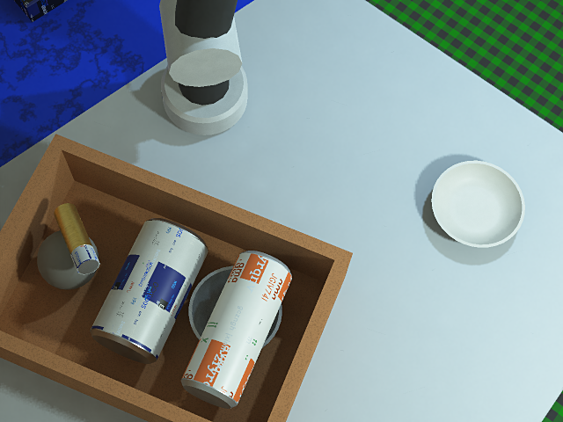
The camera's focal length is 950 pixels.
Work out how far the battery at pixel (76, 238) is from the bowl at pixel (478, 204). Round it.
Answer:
Around 40 cm.
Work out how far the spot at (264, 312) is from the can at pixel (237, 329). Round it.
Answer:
Around 3 cm.
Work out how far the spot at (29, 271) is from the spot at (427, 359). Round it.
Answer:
Around 39 cm.
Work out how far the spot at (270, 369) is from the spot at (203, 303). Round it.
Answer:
Around 9 cm.
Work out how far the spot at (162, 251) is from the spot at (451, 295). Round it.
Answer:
Around 29 cm.
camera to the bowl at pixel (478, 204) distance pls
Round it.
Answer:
I'd say 96 cm.
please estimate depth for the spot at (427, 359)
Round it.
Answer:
Somewhere near 90 cm.
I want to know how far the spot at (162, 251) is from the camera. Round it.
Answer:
About 86 cm from the camera.
